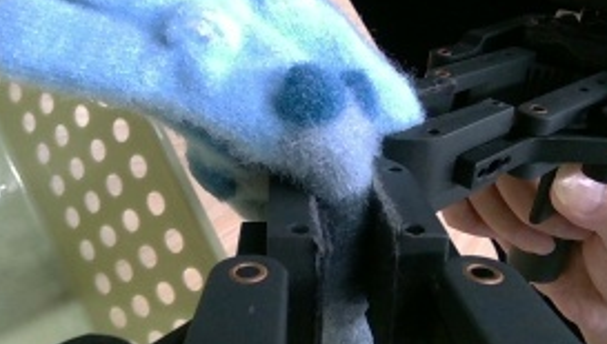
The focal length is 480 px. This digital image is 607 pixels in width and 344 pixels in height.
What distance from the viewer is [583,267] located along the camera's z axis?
0.702 ft

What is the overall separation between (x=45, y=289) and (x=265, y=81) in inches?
6.41

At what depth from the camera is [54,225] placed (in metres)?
0.202

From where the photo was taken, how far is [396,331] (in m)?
0.069

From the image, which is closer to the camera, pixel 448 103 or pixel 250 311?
pixel 250 311

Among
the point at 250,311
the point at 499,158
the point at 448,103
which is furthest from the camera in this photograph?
the point at 448,103

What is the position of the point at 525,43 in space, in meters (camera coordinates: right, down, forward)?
(0.085, -0.050, 0.186)

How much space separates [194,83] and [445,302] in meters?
0.053

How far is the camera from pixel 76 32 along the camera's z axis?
3.15 inches

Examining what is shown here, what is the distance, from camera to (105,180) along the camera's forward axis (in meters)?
0.183

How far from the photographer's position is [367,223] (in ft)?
0.274

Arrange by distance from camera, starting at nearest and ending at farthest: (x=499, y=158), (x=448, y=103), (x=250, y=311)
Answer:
(x=250, y=311) → (x=499, y=158) → (x=448, y=103)

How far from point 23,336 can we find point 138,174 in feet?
0.262

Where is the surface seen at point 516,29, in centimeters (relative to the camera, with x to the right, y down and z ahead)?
(8.4, -5.6, 18.9)

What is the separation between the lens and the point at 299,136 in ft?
0.270

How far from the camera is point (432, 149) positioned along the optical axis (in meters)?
0.121

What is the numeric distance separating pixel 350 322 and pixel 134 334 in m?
0.133

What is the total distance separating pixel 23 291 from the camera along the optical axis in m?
0.191

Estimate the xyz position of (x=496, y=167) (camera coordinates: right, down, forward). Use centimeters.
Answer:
(5.3, -0.1, 13.3)

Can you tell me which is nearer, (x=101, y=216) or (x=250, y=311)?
(x=250, y=311)

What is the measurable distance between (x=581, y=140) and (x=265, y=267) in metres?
0.109

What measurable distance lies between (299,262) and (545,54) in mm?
154

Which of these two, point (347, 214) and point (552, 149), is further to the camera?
point (552, 149)
